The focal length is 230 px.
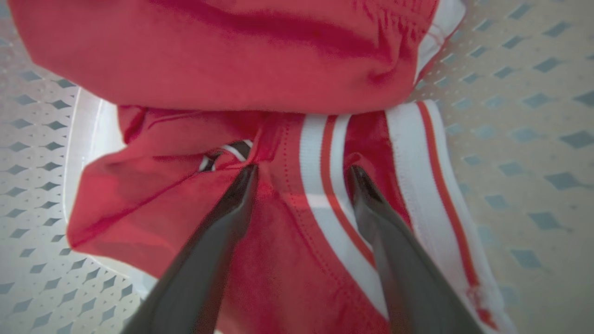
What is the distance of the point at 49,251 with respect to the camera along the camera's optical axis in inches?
4.48

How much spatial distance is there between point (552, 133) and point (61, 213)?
9.00 inches

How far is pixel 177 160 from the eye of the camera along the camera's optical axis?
0.348 ft

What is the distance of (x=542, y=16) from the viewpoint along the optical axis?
0.266 feet

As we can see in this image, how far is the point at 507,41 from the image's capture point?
0.308 feet

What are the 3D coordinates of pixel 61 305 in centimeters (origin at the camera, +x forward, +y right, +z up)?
(11.0, -12.4, -7.7)

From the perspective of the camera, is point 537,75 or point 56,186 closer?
point 537,75

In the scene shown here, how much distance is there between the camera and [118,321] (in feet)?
0.40

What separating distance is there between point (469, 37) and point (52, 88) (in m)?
0.21

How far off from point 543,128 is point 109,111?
20.5 centimetres

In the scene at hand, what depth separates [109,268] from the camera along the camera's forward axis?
0.14 meters

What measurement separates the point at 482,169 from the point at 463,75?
5.1 cm

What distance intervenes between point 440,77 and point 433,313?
11.8cm

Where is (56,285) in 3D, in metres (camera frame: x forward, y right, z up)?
(0.112, -0.129, -0.067)

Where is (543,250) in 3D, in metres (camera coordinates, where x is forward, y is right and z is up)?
(0.067, 0.078, -0.029)

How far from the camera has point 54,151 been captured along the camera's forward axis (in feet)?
0.37

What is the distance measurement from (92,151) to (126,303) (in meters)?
0.09

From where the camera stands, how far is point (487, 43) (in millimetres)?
102

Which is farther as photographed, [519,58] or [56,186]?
[56,186]

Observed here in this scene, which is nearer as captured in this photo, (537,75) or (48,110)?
(537,75)

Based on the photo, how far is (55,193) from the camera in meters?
0.12
